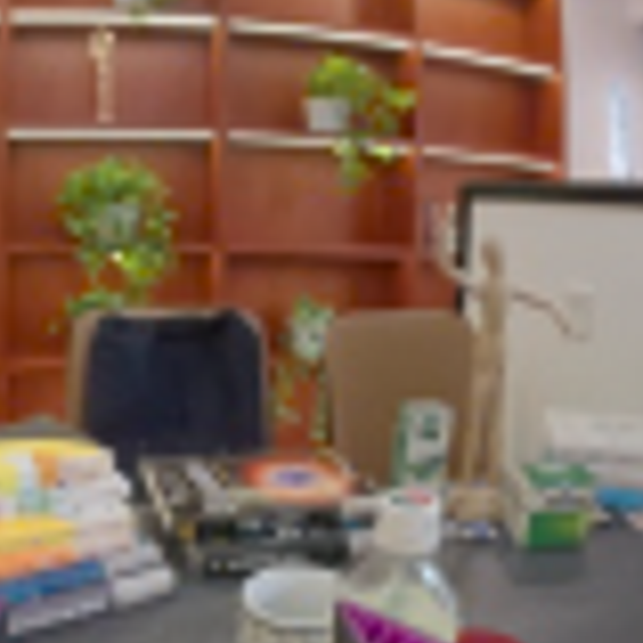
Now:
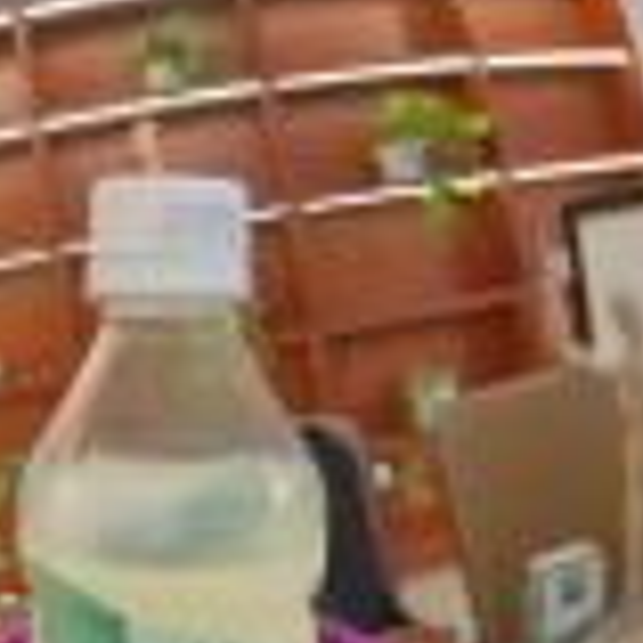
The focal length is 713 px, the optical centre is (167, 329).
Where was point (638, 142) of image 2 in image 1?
[546, 149]
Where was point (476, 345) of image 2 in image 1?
[357, 290]
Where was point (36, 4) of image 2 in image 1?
out of view
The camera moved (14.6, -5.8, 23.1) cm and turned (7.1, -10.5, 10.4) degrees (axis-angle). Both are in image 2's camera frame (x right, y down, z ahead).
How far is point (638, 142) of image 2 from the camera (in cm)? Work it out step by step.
Same point in image 1: (546, 149)
Lens distortion: too large to triangulate
Estimated depth ~ 229.4 cm
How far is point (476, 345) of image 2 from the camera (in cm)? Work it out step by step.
Same point in image 1: (357, 290)
Lens distortion: too large to triangulate
Estimated depth ~ 250.4 cm
